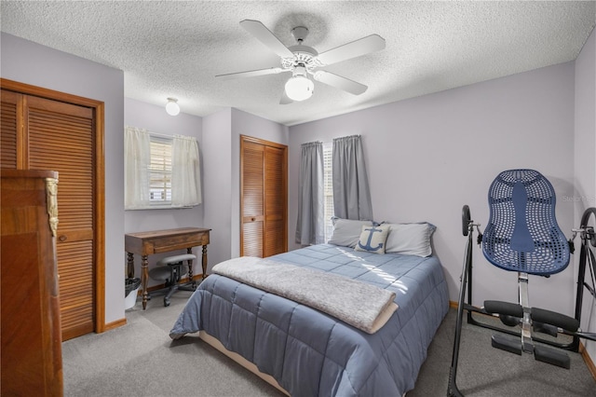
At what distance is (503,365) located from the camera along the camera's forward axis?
204cm

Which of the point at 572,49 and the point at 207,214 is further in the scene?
the point at 207,214

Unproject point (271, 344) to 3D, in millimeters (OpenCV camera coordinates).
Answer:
(-179, 981, 1762)

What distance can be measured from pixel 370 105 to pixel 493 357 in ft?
10.2

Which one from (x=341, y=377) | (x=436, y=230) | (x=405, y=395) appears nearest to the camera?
(x=341, y=377)

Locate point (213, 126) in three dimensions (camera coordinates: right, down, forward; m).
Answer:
(-1.32, -1.13, 4.10)

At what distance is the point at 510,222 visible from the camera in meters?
2.16

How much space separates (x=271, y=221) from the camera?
15.0 ft

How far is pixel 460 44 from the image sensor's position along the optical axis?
2197mm

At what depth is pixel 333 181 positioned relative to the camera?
408 centimetres

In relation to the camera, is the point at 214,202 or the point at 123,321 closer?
the point at 123,321

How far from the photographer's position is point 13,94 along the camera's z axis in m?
2.13

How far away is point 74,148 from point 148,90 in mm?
1169

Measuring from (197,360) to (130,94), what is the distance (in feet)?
10.4

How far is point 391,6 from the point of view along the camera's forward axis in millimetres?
1768

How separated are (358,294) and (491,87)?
2758 mm

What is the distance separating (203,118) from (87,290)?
285 cm

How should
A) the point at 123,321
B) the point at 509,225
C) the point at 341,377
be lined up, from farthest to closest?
1. the point at 123,321
2. the point at 509,225
3. the point at 341,377

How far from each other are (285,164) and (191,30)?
9.60ft

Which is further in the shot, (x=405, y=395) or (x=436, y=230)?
(x=436, y=230)

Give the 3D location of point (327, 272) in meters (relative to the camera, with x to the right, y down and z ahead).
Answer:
(0.26, 0.67, 2.36)

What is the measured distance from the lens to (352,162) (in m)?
3.88

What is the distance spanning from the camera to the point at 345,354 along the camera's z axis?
1.44 metres
